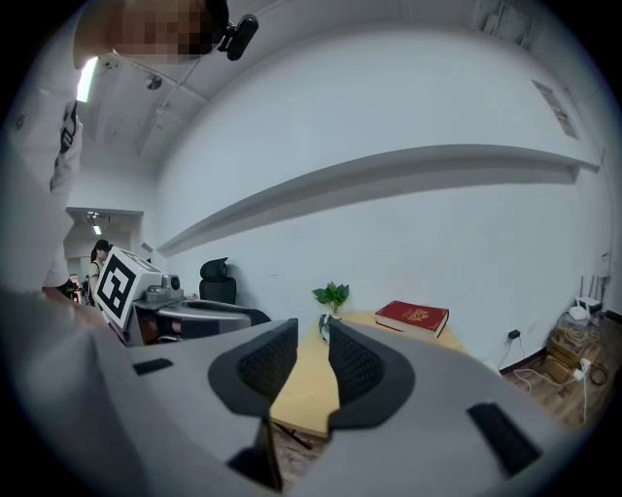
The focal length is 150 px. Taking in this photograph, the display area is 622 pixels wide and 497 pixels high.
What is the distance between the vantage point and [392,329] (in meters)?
0.537

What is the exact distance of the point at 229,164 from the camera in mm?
893

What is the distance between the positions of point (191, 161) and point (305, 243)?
59.64 inches

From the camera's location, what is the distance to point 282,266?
0.946 m

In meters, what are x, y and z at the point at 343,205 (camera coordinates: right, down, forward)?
(0.165, -0.234, 0.787)

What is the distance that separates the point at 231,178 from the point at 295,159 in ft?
1.658

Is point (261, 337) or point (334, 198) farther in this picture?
point (334, 198)

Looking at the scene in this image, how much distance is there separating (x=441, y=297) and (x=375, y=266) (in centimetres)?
40.9

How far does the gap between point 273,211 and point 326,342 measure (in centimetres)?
82.3

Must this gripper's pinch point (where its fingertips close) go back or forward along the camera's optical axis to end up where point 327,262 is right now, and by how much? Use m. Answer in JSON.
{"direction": "forward", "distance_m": 0.729}

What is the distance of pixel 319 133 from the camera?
0.649 meters

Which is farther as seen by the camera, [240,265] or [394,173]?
[240,265]

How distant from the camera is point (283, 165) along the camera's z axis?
728 mm

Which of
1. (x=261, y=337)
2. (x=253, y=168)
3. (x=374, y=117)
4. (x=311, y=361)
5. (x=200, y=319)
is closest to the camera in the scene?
(x=261, y=337)

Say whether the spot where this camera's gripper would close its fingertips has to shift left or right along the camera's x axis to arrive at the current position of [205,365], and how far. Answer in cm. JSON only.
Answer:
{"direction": "left", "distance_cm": 3.2}

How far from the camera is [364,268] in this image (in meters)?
0.761

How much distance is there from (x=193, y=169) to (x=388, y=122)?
1.650 meters

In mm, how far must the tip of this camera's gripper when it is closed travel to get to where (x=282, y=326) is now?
20

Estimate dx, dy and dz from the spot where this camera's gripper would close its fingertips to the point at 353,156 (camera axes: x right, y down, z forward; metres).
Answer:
(0.187, -0.468, 0.490)

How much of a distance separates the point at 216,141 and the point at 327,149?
3.505 ft

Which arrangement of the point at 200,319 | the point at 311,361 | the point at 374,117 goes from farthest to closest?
the point at 374,117
the point at 311,361
the point at 200,319

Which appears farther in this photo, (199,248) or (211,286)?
(199,248)

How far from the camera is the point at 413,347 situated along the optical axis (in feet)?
0.203

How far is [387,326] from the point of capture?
1.852 ft

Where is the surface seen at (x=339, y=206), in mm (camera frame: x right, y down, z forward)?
(144, -231, 796)

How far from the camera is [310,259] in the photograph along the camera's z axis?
34.33 inches

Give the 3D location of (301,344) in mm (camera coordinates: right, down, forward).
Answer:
(-52, 416, 564)
